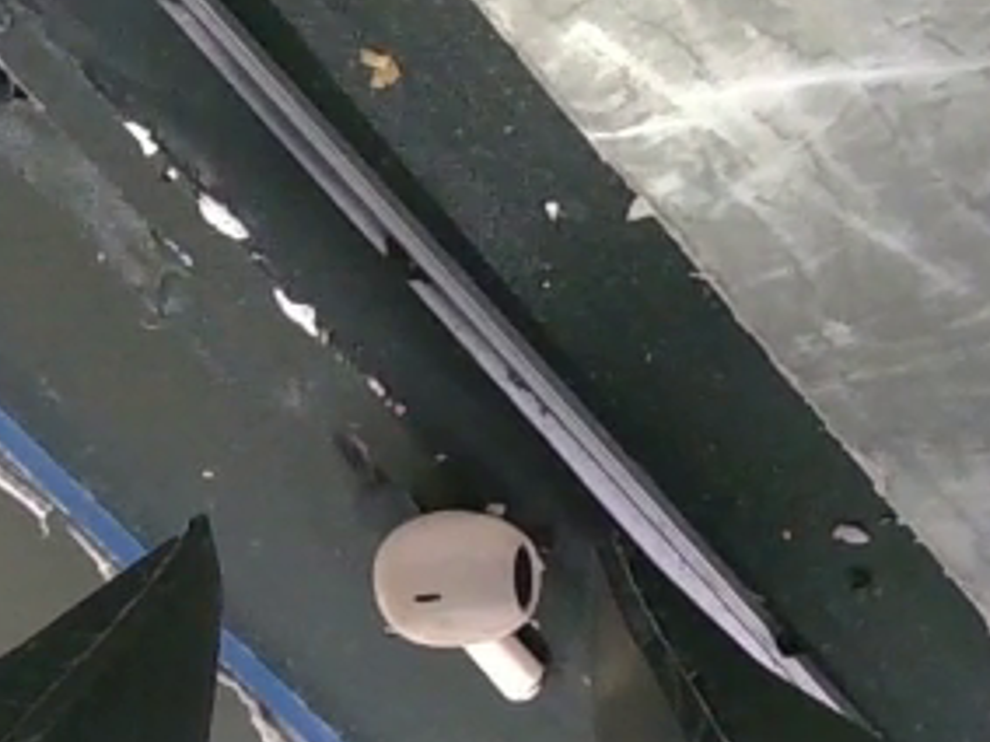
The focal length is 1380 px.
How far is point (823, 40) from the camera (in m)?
0.107
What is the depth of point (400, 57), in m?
0.134
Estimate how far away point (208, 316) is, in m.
0.159
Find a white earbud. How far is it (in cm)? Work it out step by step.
Location: (456, 572)
Edge pixels: (379, 605), (536, 605)
Size in pixels = 536 - 379 = 157 px
Actual size ≈ 1.8 cm
Distance = focal length × actual size / size in pixels = 1380 × 1.8 / 157 = 15.8 cm
